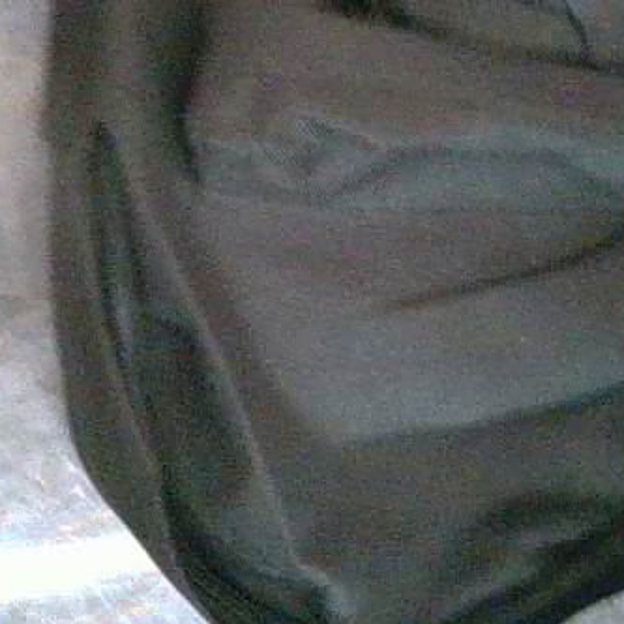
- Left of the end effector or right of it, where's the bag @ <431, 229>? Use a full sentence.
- To line up with the bag @ <431, 229>, the gripper must shift right.
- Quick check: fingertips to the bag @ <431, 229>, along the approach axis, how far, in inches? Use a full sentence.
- Looking down the gripper's axis, the fingertips are behind the bag @ <431, 229> by 6.9 in.
